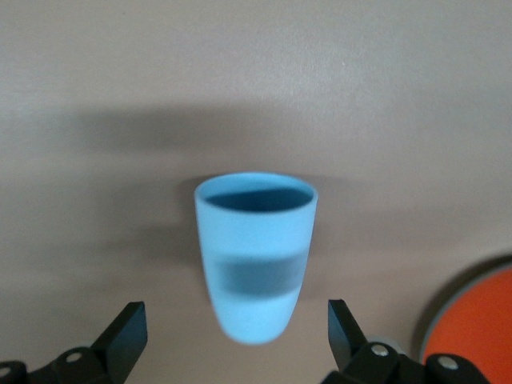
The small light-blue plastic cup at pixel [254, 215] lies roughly 5.1 cm from the fingertips.
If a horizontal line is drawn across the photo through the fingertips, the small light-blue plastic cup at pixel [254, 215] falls above it.
